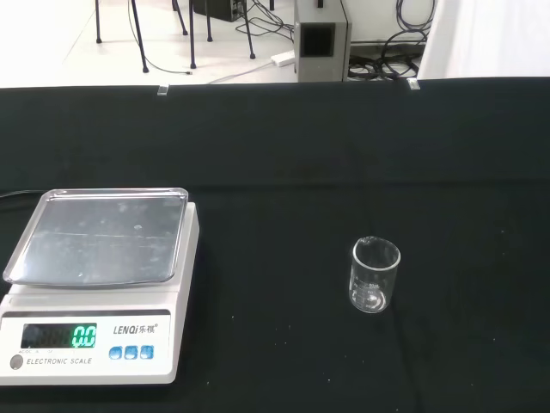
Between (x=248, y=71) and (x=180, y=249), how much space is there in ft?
7.131

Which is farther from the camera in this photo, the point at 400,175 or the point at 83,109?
the point at 83,109

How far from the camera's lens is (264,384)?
0.551 meters

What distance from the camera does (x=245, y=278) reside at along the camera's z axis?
661 mm

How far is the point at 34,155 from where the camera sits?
860 mm

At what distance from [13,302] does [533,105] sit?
0.924 metres

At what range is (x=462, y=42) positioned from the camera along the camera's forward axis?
1.809 meters

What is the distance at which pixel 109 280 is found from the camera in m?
0.568

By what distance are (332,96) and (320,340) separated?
56.2 cm

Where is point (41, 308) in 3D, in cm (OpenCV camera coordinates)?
(-25.0, 10.7, 56.1)

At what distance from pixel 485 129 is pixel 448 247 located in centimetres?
32.6

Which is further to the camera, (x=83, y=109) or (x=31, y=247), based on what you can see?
(x=83, y=109)

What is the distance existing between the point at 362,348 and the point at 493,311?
6.67 inches

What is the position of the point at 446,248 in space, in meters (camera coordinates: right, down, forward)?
(0.226, 0.055, 0.704)

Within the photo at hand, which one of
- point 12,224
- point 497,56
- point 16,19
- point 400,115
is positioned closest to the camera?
point 12,224

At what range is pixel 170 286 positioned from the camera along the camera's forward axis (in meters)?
0.580

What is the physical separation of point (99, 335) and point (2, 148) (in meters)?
0.481

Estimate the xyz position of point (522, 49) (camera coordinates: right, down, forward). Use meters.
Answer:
(0.694, -0.449, 1.504)

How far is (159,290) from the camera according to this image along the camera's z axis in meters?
0.575

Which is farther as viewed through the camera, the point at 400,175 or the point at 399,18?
the point at 399,18

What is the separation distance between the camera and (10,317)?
0.555 m

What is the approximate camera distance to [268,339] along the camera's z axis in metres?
0.592

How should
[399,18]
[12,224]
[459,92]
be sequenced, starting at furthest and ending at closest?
[399,18] > [459,92] > [12,224]
